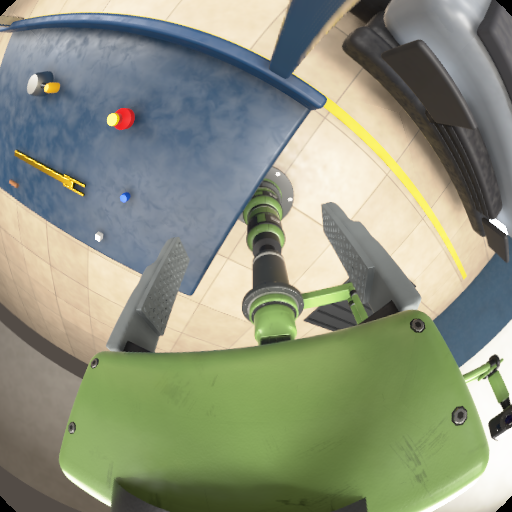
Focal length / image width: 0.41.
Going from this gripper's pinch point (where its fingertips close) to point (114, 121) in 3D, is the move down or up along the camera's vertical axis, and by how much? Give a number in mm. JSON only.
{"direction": "up", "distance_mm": 239}

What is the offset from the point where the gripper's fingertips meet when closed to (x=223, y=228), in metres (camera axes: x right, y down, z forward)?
(-0.075, -0.051, 0.360)

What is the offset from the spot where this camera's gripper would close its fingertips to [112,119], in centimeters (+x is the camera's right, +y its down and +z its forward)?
(-26.9, -24.3, 13.2)

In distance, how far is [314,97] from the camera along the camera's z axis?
28.2 centimetres

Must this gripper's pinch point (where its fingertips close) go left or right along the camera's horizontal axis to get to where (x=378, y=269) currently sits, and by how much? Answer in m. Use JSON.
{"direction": "right", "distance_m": 0.051}

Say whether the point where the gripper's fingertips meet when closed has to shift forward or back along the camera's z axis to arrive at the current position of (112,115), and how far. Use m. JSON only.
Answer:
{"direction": "forward", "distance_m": 0.127}

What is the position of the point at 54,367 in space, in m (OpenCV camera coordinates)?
(-6.039, 3.342, 3.612)

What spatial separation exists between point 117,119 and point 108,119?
22 millimetres

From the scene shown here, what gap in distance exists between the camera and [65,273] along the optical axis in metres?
1.690

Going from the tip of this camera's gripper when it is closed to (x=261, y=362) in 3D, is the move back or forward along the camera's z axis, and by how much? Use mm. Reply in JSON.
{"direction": "back", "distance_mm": 102}

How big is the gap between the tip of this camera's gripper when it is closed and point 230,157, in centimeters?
33.0

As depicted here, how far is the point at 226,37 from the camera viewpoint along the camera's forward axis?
0.734 meters

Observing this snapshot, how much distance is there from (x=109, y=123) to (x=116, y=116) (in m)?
0.021

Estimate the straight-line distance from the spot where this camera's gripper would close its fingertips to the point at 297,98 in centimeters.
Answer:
33.1

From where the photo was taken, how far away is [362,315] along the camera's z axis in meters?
0.463

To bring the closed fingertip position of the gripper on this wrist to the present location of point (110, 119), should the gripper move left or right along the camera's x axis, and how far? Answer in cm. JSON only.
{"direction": "left", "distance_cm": 27.4}

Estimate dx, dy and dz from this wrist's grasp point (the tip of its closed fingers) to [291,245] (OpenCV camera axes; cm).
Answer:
(26.7, -6.2, 140.5)

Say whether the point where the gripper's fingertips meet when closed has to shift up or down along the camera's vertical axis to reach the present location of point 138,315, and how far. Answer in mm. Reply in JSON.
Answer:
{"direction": "down", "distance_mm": 45}

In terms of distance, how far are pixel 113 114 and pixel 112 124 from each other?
0.020 meters

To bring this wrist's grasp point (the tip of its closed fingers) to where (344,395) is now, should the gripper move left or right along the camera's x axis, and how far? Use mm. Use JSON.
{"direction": "right", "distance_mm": 21}
